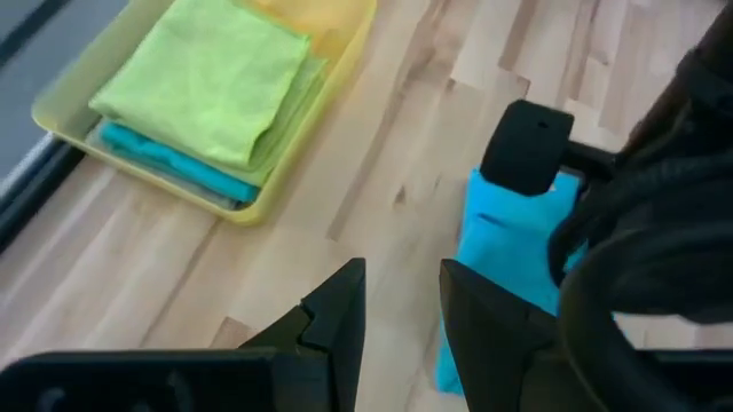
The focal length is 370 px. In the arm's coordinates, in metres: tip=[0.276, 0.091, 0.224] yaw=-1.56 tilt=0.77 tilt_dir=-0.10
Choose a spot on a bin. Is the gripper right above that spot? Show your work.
Bin: pixel (68, 115)
Spot straight below the gripper: (356, 339)
Gap right in the image ≈ -0.236 m
Gap up in the image ≈ 0.161 m
Image right, in the arm's axes = (cos(yaw), sin(yaw)) = (cos(-1.56), sin(-1.56)) = (0.011, -1.000)
Image up, in the arm's axes = (-sin(yaw), cos(yaw)) = (1.000, 0.011)
Move = gap right × image right + gap up × image up = -0.236 × (0.011, -1.000) + 0.161 × (1.000, 0.011) = (0.158, 0.238) m
New position = tip + move = (0.276, 0.091) + (0.158, 0.238) = (0.434, 0.329) m
Length of the move = √(0.158² + 0.238²) = 0.286 m
Lined up (within 0.02 m)? 0.286 ≥ 0.02, so no
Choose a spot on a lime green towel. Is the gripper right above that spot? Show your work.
Lime green towel: pixel (206, 79)
Spot straight below the gripper: (356, 339)
Gap right in the image ≈ -0.136 m
Gap up in the image ≈ 0.203 m
Image right, in the arm's axes = (cos(yaw), sin(yaw)) = (cos(-1.56), sin(-1.56)) = (0.011, -1.000)
Image up, in the arm's axes = (-sin(yaw), cos(yaw)) = (1.000, 0.011)
Move = gap right × image right + gap up × image up = -0.136 × (0.011, -1.000) + 0.203 × (1.000, 0.011) = (0.202, 0.138) m
New position = tip + move = (0.276, 0.091) + (0.202, 0.138) = (0.478, 0.229) m
Length of the move = √(0.202² + 0.138²) = 0.245 m
Lined up (within 0.02 m)? 0.245 ≥ 0.02, so no
